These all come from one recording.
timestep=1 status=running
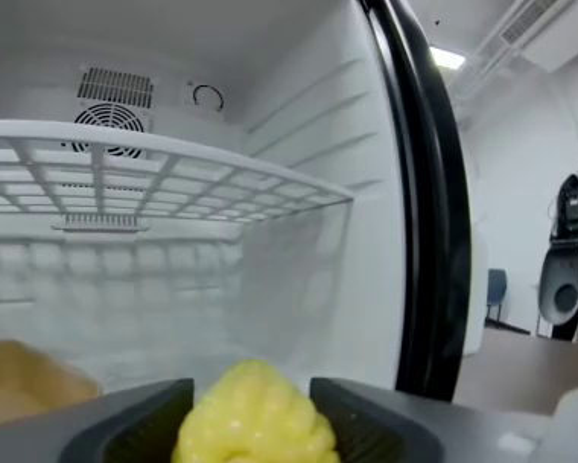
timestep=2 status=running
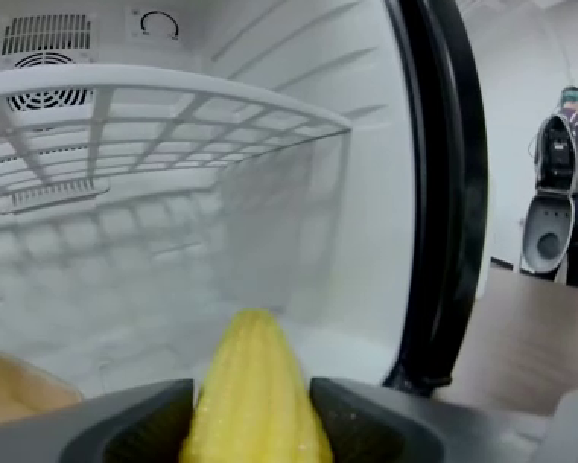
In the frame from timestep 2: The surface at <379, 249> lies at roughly 16 cm from the camera.
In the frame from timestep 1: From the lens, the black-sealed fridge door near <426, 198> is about 17 cm away.
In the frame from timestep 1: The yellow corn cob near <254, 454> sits 6 cm from the camera.
